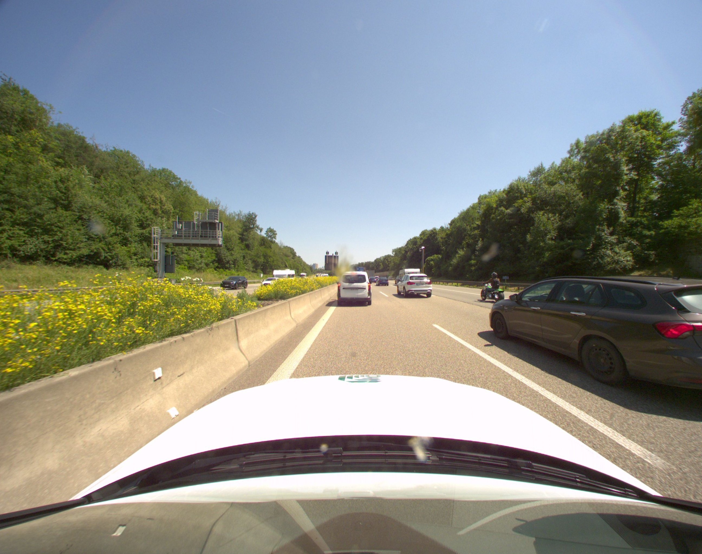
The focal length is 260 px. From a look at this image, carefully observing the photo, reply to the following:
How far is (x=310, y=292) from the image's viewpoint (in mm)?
11591

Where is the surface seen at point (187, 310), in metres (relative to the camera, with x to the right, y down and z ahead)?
(-2.26, 0.47, 3.51)

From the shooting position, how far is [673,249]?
84.9 feet

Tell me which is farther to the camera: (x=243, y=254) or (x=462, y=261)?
(x=243, y=254)

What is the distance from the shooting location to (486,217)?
50.6 metres

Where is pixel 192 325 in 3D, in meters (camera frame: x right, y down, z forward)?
(-2.09, 0.63, 3.35)

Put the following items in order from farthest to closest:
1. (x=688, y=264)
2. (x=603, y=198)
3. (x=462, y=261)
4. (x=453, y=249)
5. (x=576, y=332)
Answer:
(x=453, y=249), (x=462, y=261), (x=603, y=198), (x=688, y=264), (x=576, y=332)

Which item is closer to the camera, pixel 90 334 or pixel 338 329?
pixel 90 334

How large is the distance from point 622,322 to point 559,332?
3.32 feet

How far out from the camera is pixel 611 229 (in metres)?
25.8

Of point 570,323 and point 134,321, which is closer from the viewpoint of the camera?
point 134,321

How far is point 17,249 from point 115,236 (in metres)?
13.3

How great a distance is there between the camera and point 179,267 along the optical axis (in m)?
46.3

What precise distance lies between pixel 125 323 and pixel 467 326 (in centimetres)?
773

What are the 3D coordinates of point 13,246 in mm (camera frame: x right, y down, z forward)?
(-32271, -2721, 24780)

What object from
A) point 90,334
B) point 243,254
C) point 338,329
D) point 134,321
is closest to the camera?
point 90,334

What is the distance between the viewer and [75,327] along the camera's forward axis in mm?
2262

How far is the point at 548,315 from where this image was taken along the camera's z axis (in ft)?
15.2

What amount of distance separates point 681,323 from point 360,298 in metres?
10.6

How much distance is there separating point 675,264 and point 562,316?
3287 centimetres

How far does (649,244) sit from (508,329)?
30.6 metres

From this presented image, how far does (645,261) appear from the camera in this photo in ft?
83.6

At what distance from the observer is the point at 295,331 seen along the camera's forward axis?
736 centimetres
